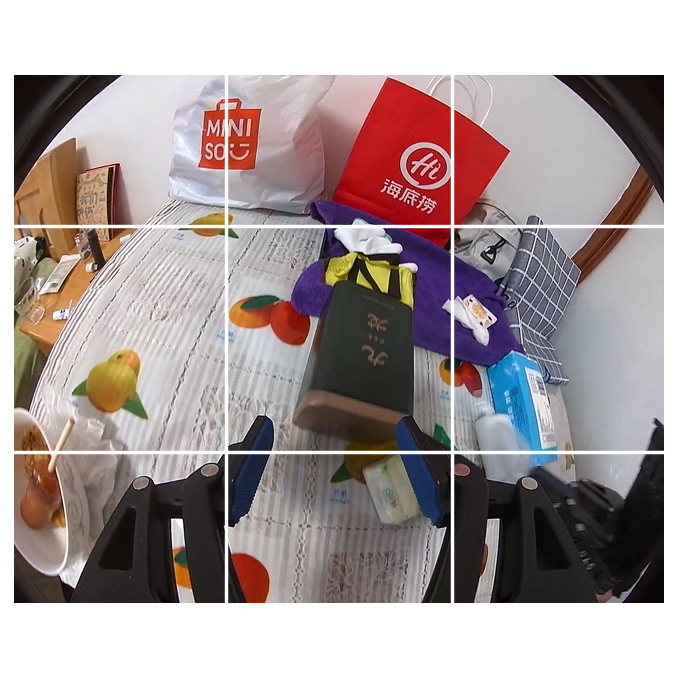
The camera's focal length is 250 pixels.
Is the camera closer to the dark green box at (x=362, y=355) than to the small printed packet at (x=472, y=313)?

Yes

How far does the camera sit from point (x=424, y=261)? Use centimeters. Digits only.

39.4

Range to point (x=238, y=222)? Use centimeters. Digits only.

29.4

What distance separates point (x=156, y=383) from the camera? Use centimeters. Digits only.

17.0

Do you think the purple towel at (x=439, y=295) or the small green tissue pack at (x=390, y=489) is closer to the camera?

small green tissue pack

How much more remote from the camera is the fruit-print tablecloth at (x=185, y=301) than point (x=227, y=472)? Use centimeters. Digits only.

14.3

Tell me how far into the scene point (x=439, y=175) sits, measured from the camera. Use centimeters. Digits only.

29.1

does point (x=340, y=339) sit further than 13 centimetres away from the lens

Yes

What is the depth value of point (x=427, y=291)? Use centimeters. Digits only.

35.3

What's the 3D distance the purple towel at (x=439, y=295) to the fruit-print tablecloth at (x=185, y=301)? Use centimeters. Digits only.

35.2

